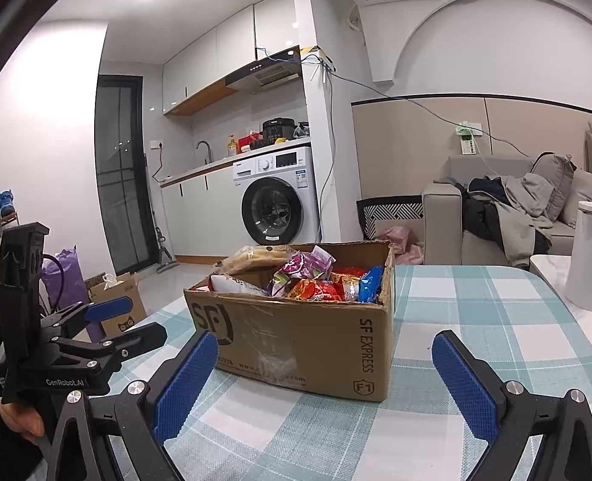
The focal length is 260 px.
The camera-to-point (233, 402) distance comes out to 8.5 in.
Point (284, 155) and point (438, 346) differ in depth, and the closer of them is point (438, 346).
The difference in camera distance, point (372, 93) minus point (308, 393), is 75.5 in.
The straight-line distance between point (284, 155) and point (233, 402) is 77.0 in.
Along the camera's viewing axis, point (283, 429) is 7.1 in out.
